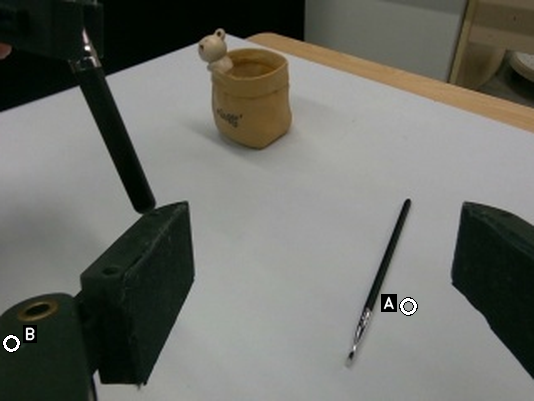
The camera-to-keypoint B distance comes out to 0.056 m.
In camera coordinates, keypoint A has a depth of 0.230 m.
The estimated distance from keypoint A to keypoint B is 0.222 m.
